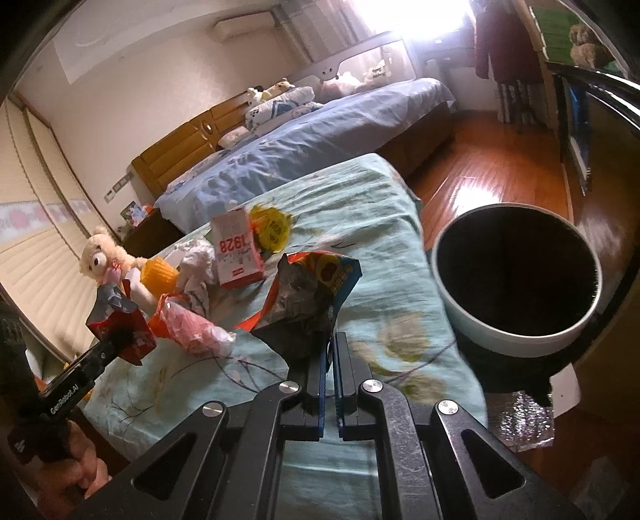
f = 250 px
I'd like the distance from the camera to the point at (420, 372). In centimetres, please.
Approximately 13 cm.
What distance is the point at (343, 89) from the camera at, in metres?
Approximately 1.83 m.
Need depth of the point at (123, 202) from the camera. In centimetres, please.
Approximately 180 cm.
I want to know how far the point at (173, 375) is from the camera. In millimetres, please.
Approximately 222 mm.
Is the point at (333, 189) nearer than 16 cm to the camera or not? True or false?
False.
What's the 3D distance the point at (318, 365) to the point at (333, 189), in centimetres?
Approximately 32 cm.
